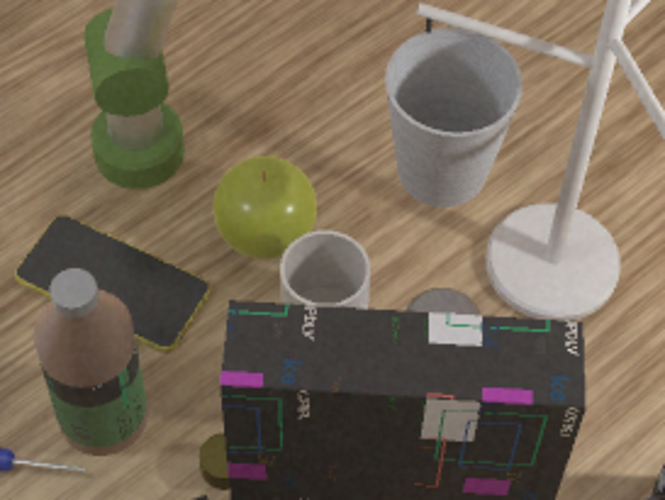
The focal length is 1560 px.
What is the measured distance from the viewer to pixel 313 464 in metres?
0.934

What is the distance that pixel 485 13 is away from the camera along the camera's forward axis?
4.521 feet

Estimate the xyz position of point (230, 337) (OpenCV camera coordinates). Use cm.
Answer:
(-5.7, 4.9, 86.9)

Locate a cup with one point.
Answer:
(449,98)

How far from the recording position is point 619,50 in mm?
988

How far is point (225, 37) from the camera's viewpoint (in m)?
1.358

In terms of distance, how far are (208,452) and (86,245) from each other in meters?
0.212

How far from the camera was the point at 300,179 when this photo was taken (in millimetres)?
1200

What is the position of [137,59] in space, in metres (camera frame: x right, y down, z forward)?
(-0.145, -0.141, 1.153)

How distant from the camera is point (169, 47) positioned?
135.1 centimetres

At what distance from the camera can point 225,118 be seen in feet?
4.302

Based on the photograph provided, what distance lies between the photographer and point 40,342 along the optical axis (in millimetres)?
1041
